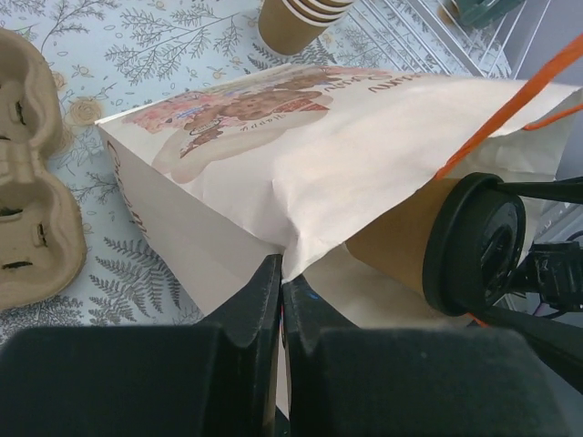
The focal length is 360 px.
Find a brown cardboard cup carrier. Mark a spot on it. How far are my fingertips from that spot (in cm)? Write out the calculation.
Where the fingertips would meet: at (281, 265), depth ≈ 14.9 cm
Brown cardboard cup carrier: at (43, 248), depth ≈ 30.0 cm
Ahead = object depth - fingertip depth = 30.0 - 14.9 = 15.1 cm
Right of the fingertips ≈ -20.3 cm
Down from the fingertips ≈ 0.4 cm
Distance = √(ahead² + right² + down²) = √(15.1² + (-20.3)² + 0.4²) = 25.3 cm
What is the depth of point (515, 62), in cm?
65.2
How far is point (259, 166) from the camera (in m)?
0.14
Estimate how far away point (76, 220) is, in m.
0.28
